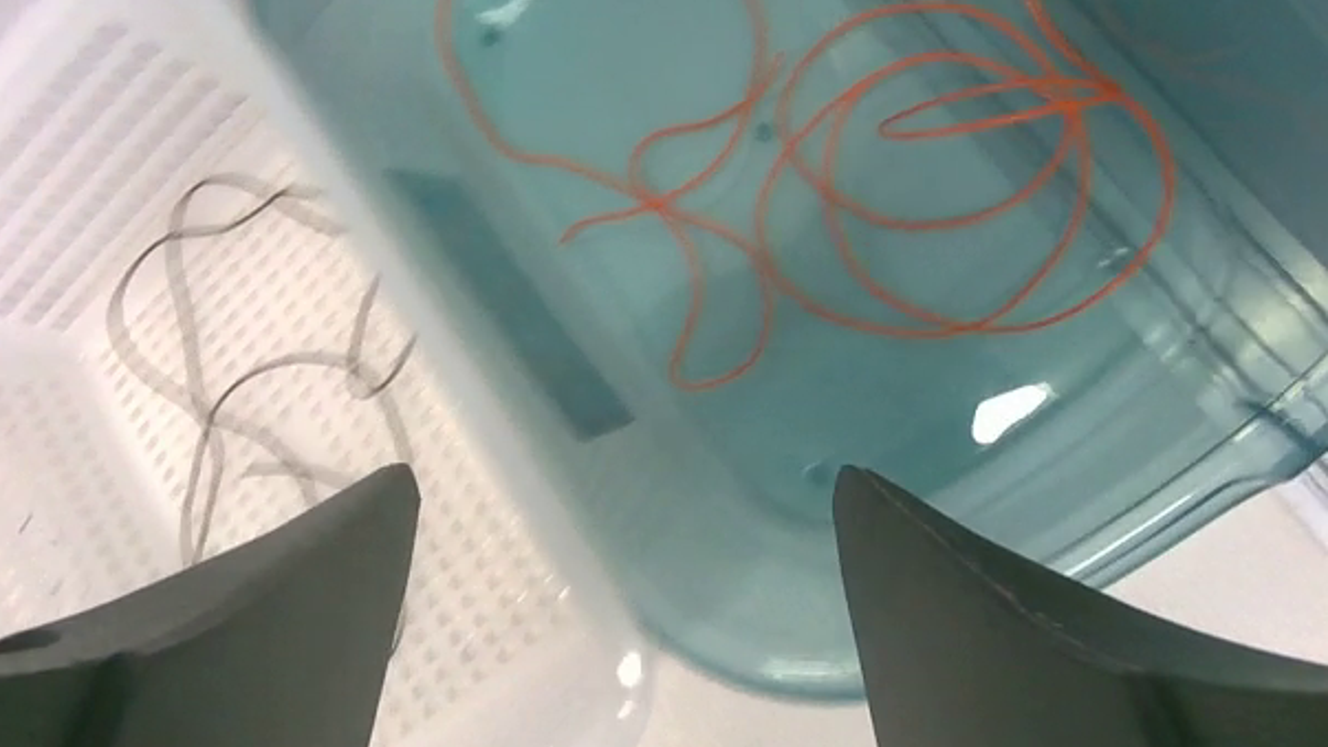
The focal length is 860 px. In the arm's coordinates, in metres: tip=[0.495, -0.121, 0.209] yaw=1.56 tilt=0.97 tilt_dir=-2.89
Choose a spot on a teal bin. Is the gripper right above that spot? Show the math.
Teal bin: pixel (787, 168)
Where the gripper would land: (805, 454)
Offset right in the image ≈ -0.005 m
Offset up in the image ≈ 0.113 m
Image right, in the arm's axes = (cos(yaw), sin(yaw)) = (cos(1.56), sin(1.56)) = (0.011, 1.000)
Image up, in the arm's axes = (-sin(yaw), cos(yaw)) = (-1.000, 0.011)
Move = offset right × image right + offset up × image up = -0.005 × (0.011, 1.000) + 0.113 × (-1.000, 0.011) = (-0.113, -0.004) m
New position = tip + move = (0.495, -0.121) + (-0.113, -0.004) = (0.382, -0.125) m
Length of the move = √((-0.113)² + (-0.004)²) = 0.113 m
Lined up (within 0.02 m)? 0.113 ≥ 0.02, so no
